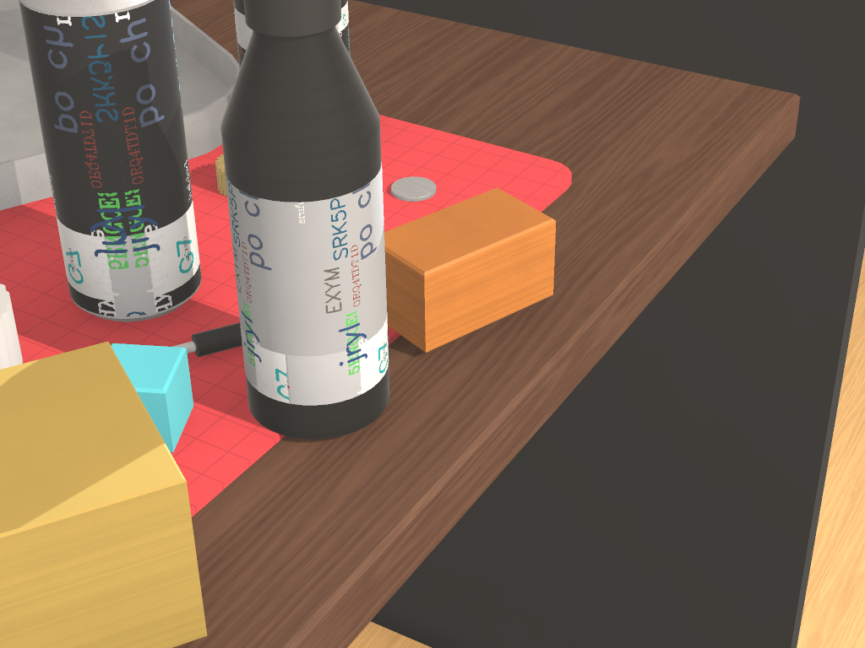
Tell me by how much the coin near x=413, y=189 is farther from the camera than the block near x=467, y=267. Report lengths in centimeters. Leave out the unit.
11.4
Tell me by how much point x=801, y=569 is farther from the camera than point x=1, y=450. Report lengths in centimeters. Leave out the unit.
68.0
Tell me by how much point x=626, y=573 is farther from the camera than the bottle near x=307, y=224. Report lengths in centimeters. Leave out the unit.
72.2
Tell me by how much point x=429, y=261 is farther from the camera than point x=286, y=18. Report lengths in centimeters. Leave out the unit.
10.5
